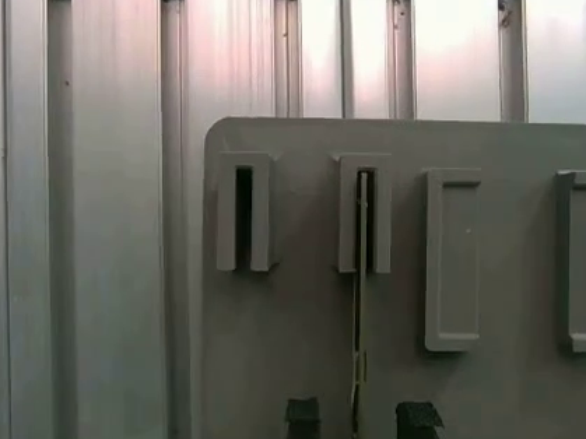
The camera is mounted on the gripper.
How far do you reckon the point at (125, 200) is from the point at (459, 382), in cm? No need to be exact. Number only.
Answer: 13
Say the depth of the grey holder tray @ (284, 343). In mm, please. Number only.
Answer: 186
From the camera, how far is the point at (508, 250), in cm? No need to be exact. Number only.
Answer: 18
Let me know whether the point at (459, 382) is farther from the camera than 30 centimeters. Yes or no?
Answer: No.
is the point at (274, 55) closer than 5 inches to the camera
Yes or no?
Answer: No.
